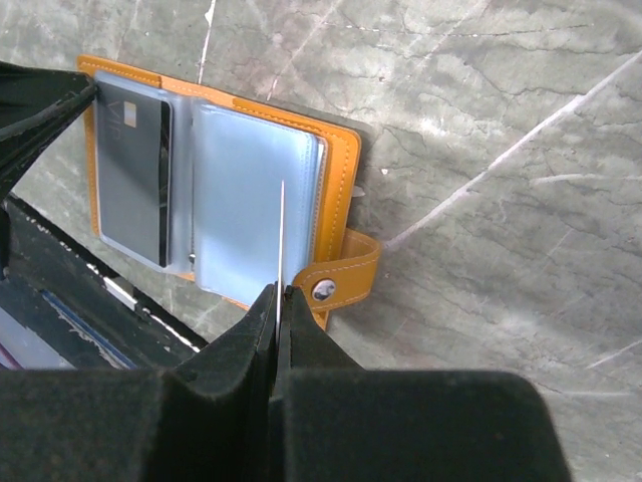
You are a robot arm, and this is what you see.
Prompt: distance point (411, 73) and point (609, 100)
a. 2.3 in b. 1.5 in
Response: a

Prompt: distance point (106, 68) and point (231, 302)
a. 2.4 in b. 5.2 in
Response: b

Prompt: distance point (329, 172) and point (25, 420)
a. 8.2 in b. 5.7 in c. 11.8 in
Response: b

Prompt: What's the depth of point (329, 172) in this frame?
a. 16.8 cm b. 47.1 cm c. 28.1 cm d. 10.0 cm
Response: a

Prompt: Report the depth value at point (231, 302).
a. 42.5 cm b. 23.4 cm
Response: b

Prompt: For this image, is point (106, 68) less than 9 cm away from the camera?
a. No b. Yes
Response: a

